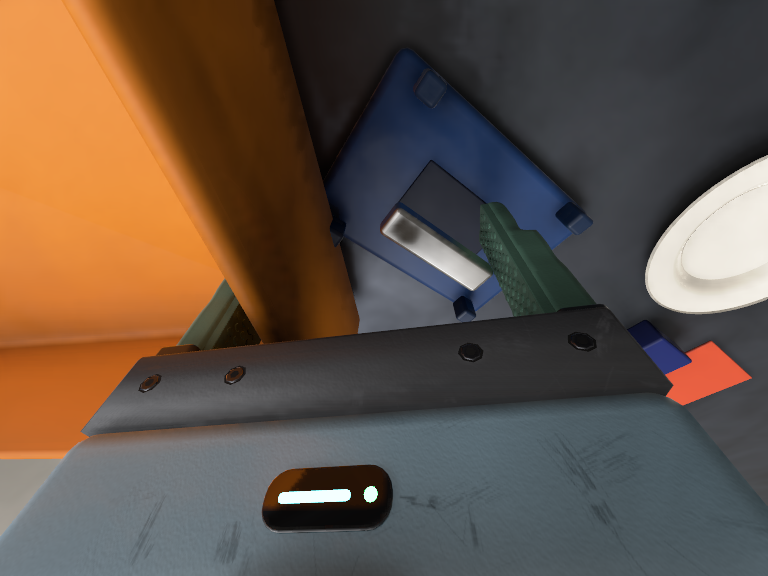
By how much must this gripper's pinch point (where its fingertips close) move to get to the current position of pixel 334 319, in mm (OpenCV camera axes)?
(-22, 40, -4)

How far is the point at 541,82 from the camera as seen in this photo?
134 millimetres

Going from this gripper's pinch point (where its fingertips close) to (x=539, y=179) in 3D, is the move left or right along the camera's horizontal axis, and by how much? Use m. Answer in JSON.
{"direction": "right", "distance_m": 0.079}

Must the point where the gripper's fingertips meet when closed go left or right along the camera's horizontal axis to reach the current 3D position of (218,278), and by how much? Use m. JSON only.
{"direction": "left", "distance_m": 0.100}

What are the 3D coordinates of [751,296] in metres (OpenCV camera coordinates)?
(0.236, 0.005, 0.193)

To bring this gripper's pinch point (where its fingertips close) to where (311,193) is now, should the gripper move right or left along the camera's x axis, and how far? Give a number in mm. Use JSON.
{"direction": "left", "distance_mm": 29}

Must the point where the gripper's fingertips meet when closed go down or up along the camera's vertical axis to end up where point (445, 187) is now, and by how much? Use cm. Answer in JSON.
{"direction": "up", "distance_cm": 2.5}

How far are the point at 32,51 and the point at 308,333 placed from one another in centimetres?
15.6

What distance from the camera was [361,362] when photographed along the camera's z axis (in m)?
0.062

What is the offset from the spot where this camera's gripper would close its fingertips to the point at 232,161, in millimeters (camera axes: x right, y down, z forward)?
(-35, -6, -77)

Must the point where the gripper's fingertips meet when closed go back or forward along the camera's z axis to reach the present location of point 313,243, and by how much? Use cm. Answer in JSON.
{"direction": "back", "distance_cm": 2.5}

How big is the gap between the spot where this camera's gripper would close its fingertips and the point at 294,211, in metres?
0.051

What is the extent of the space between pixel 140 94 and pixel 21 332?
301mm

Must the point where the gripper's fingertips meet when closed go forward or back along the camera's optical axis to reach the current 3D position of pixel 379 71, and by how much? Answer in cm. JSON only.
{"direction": "back", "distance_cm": 1.8}

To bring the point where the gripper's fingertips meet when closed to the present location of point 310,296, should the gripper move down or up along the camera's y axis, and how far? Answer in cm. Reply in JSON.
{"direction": "down", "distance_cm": 2.8}

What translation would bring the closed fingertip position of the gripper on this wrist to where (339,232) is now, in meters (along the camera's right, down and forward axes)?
(-0.020, -0.003, 0.002)

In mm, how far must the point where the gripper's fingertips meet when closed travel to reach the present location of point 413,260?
36

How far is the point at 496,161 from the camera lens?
144 millimetres

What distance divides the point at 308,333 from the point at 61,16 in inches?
5.85

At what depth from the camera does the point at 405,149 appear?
0.141m
